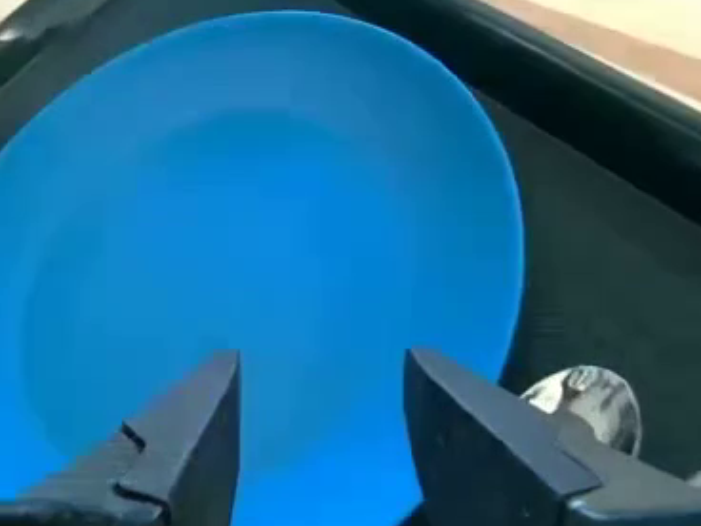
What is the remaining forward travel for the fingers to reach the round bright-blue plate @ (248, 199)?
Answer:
About 15.5cm, forward only.
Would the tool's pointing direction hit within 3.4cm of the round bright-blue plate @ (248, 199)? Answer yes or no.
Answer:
yes
